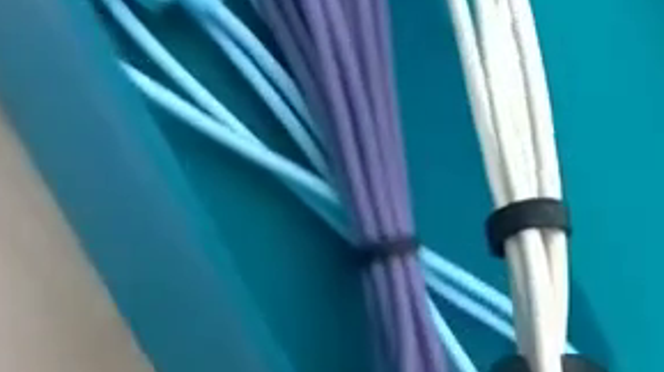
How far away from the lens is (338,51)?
0.568 ft

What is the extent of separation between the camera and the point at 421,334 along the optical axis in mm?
160

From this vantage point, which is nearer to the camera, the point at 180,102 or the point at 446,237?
the point at 180,102

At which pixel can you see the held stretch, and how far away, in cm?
[534,334], 9.6 cm

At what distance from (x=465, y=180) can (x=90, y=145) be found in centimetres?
10.3

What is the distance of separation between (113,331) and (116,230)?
26 mm

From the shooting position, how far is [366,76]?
0.573 ft

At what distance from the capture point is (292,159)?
0.570 feet

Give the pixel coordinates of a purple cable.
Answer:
[343, 93]

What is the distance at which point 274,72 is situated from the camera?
0.174m

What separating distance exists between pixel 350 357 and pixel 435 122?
2.63 inches

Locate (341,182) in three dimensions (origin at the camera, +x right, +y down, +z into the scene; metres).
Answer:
(0.003, -0.001, 0.169)

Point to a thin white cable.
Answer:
(504, 70)

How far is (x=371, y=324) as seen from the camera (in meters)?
0.167

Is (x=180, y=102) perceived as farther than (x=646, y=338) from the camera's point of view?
No

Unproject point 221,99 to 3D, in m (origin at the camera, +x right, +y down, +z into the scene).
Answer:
(-0.023, -0.019, 0.173)

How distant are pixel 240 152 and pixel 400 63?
0.175 ft

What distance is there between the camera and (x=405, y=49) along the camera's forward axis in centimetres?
19.7

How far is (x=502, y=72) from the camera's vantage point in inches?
4.30
